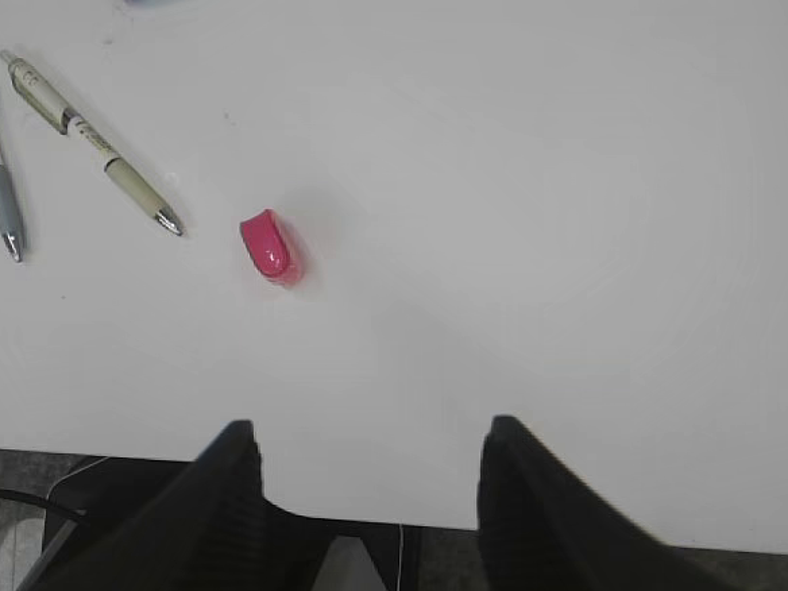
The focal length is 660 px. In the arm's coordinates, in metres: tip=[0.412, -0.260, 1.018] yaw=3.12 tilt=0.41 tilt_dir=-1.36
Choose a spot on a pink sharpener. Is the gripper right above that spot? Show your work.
Pink sharpener: pixel (270, 246)
Where the gripper would land: (401, 334)
Error right in the picture ≈ -0.065 m
Error up in the picture ≈ 0.047 m
Picture right, in the arm's axes = (cos(yaw), sin(yaw)) = (cos(3.12), sin(3.12)) = (-1.000, 0.022)
Picture up, in the arm's axes = (-sin(yaw), cos(yaw)) = (-0.022, -1.000)
Move = error right · picture right + error up · picture up = -0.065 · (-1.000, 0.022) + 0.047 · (-0.022, -1.000) = (0.064, -0.048) m
Goal = tip + move = (0.412, -0.260) + (0.064, -0.048) = (0.476, -0.308) m
Distance to move = √(0.064² + (-0.048)²) = 0.080 m
Lined up (within 0.02 m)? 0.080 ≥ 0.02, so no
